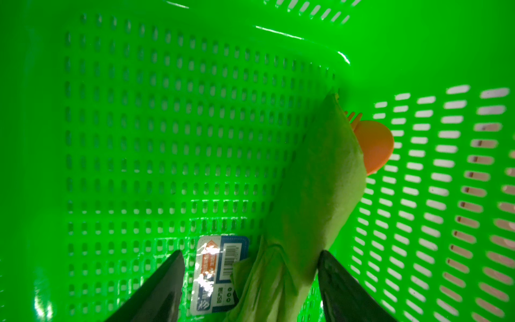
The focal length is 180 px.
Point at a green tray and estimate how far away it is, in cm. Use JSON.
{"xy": [161, 99], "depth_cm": 10.3}
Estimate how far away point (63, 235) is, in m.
0.10
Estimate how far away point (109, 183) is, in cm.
10.1
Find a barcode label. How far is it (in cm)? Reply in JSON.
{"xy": [231, 248], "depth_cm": 12.5}
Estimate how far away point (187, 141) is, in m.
0.11
